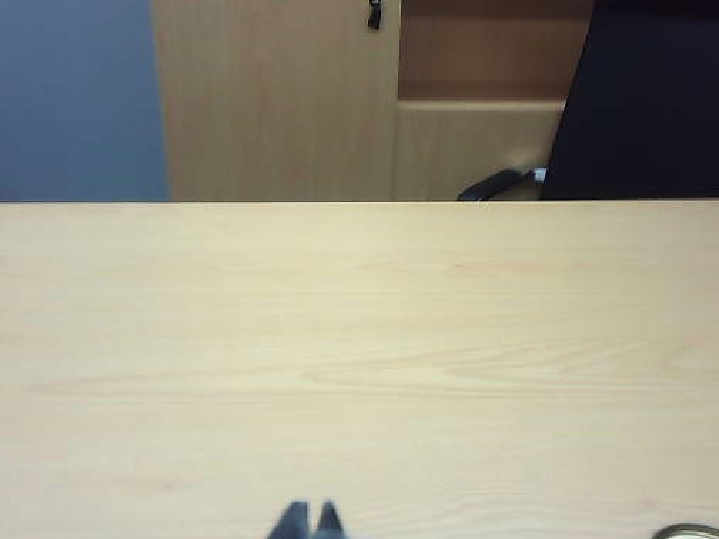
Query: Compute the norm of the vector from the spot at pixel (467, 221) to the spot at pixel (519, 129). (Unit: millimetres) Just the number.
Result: 772
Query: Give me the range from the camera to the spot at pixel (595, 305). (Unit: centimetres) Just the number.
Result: 63.1
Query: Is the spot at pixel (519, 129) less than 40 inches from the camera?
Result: Nope.
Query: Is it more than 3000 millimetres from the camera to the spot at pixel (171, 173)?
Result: Nope.
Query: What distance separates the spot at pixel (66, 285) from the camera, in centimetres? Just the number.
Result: 65.8
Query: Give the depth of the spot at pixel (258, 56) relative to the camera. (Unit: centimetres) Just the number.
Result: 139.3
